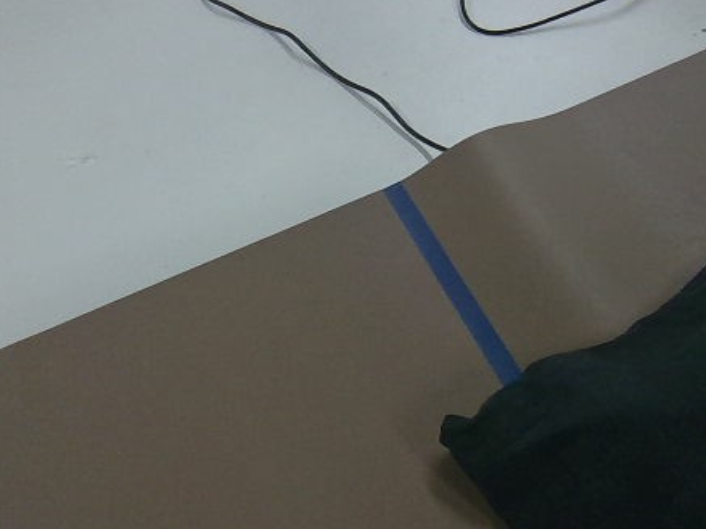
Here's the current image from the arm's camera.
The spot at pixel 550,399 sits 287 mm from the camera.
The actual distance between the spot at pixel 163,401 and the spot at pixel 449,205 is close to 163 mm.
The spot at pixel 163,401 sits 333 mm from the camera.
